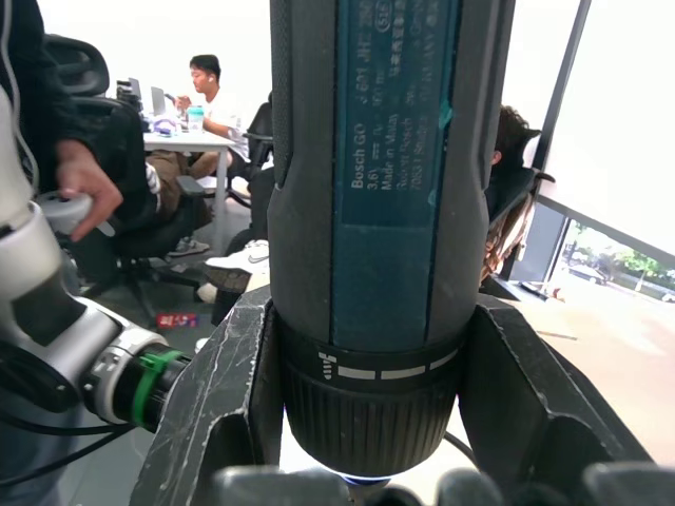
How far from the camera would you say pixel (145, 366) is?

About 267 mm

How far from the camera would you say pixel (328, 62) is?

About 57 mm

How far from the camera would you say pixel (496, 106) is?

About 63 mm

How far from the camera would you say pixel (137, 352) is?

About 275 mm

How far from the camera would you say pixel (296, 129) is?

About 62 mm

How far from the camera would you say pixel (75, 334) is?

About 282 mm

